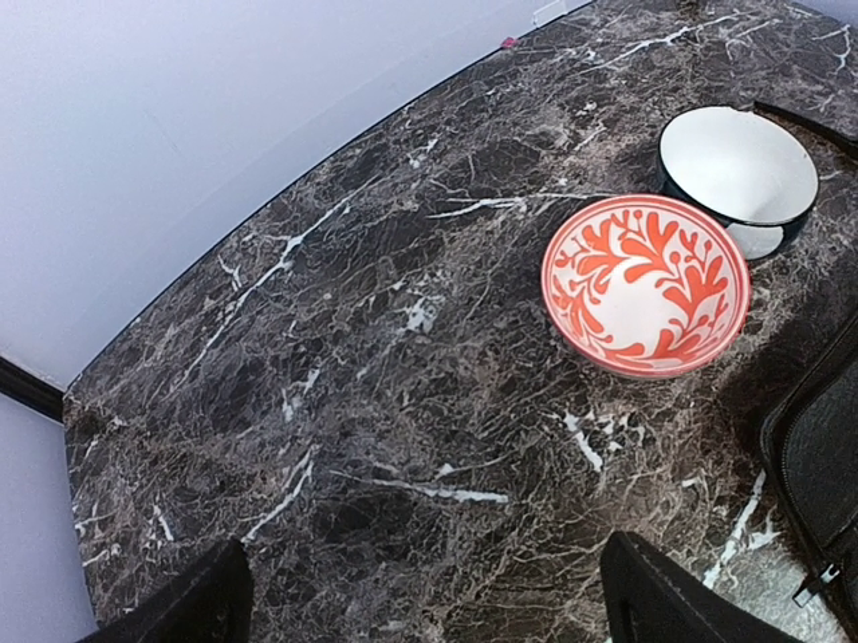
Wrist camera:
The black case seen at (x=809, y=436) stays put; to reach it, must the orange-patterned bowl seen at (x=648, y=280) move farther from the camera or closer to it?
closer
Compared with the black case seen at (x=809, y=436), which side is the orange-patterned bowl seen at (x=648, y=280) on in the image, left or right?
left
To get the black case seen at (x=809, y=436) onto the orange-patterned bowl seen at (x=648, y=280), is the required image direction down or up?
up
